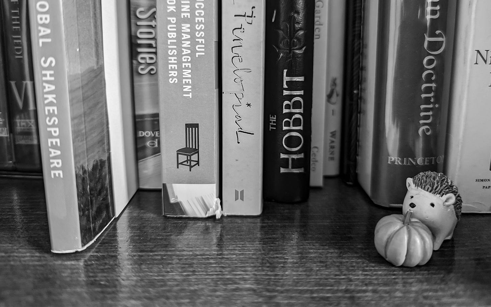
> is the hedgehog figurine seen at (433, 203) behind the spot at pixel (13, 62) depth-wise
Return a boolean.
False
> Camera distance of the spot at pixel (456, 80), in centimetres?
Approx. 41.7 cm.
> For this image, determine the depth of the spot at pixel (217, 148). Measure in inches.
Approx. 16.7 in.
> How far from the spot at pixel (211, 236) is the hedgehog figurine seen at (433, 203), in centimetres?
Approx. 12.3 cm.
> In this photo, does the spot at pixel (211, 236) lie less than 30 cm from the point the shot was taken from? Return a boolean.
False
